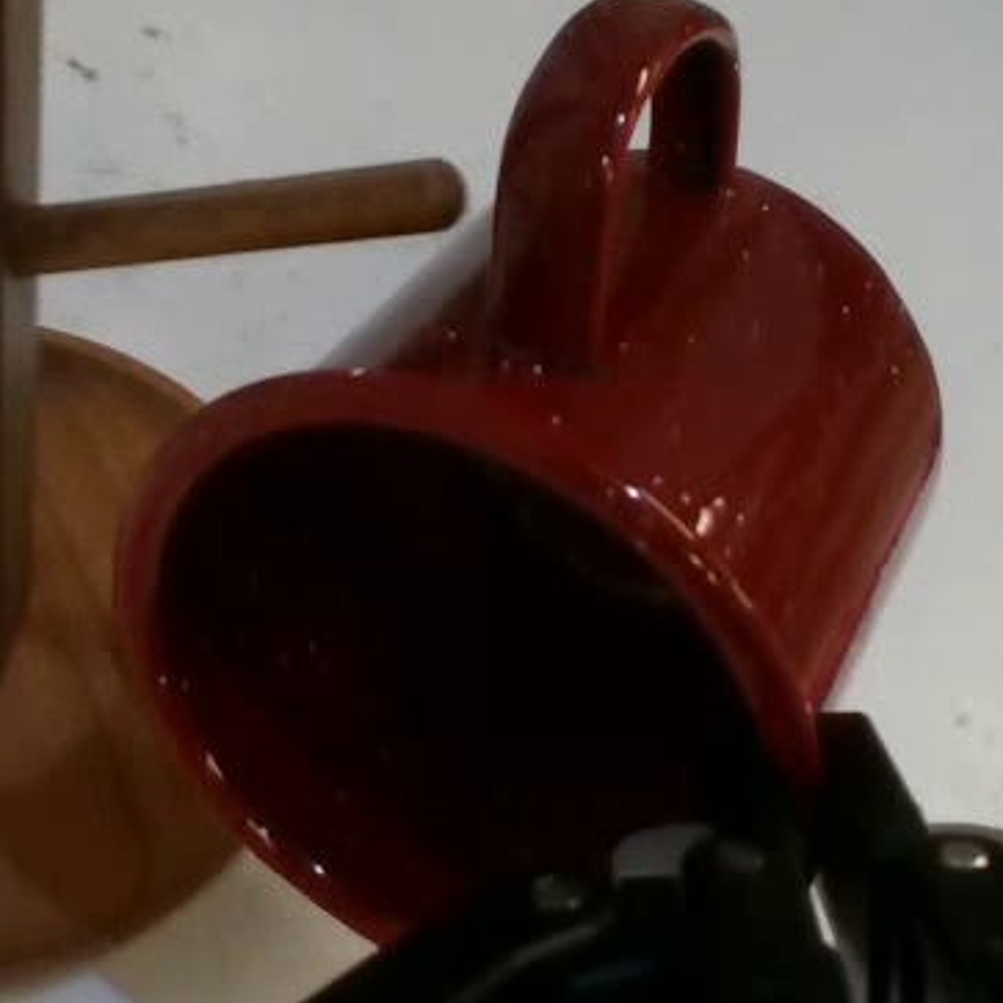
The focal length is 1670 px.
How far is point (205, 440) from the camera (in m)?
0.181
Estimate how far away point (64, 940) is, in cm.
31.7
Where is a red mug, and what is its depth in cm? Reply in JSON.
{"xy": [465, 587], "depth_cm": 24.7}
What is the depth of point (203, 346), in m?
0.407
